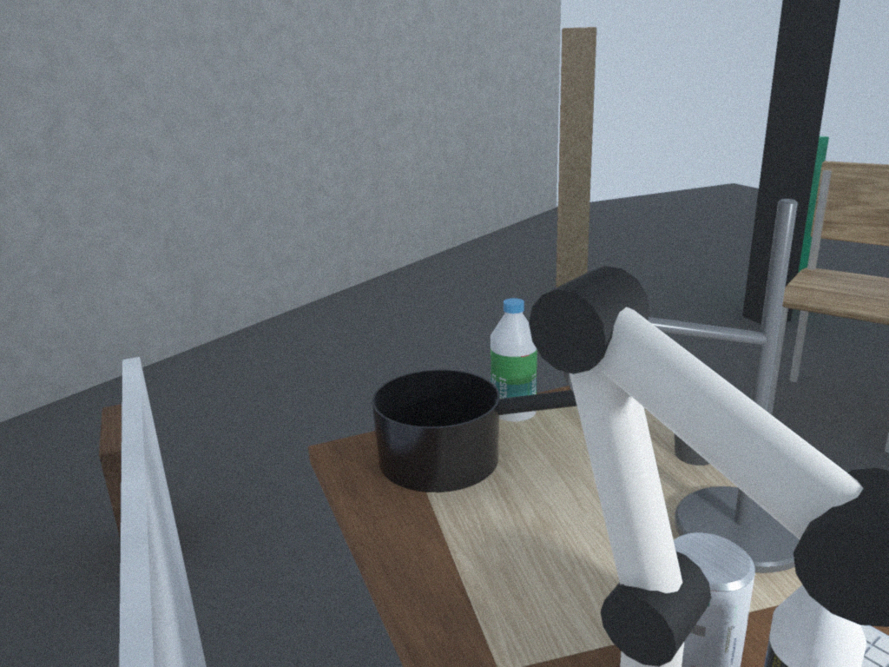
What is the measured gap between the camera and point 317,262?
12.765 ft

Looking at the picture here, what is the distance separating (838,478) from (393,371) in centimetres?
270.2

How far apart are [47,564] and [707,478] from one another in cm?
182.0

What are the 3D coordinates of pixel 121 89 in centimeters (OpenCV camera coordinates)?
(-129.0, -97.7, 285.7)

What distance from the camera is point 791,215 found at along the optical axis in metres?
0.672

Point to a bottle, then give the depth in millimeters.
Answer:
(513, 357), 1033 millimeters

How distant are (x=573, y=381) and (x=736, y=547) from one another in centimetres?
27.2

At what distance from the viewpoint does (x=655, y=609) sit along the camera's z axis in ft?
1.571

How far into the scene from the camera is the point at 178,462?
2424mm

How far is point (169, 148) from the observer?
3.071m

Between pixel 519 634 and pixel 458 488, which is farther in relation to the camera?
pixel 458 488

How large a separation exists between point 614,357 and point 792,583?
0.458 meters

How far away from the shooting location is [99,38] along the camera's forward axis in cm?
274.9

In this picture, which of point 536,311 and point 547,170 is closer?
point 536,311

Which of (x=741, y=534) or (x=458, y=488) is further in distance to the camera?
(x=458, y=488)

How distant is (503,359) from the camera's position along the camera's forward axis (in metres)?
1.039

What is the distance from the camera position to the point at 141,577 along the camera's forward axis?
0.522 meters

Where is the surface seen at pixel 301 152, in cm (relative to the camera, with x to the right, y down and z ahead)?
(-73.0, -92.5, 365.1)
